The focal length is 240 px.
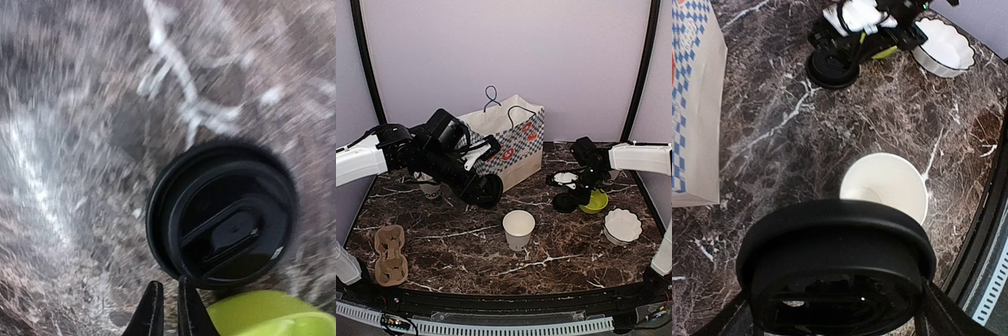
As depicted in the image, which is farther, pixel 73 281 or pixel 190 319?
pixel 73 281

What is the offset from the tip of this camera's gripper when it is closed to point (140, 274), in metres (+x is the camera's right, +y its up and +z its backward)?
(-0.018, -0.011, -0.039)

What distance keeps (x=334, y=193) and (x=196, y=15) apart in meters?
0.143

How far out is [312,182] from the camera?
13.3 cm

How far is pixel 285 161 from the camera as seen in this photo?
5.10 inches

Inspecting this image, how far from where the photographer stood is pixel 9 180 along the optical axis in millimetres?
118

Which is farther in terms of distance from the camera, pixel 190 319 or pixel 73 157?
pixel 73 157

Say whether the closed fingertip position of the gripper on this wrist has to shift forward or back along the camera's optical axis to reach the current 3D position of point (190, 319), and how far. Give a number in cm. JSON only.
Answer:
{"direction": "back", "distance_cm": 3.0}

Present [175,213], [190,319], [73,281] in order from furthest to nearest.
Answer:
[73,281] → [175,213] → [190,319]

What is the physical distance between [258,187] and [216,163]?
0.026m

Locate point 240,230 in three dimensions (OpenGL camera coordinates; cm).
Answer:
(3.8, -3.3, -12.0)

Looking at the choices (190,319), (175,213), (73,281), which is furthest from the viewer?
(73,281)

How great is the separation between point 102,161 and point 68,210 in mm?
34

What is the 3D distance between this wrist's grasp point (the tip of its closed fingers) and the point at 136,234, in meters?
0.043

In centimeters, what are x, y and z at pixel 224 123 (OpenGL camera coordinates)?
(3.0, 2.4, -12.3)

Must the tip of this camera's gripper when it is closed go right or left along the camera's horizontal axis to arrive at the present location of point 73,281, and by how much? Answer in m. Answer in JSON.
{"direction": "left", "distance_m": 0.061}

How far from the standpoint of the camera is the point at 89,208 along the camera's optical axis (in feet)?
0.409

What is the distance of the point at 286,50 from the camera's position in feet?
0.392

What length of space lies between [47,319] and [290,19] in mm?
260

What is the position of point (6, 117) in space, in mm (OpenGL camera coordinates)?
(-92, 28, -113)

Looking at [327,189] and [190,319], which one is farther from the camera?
[327,189]

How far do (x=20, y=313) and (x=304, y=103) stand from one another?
0.242 meters

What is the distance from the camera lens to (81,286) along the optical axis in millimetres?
132

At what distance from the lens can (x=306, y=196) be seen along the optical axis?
13.5 cm

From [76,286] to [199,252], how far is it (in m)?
0.082

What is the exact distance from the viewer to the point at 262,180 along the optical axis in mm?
116

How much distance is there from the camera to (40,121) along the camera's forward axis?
11.5 centimetres
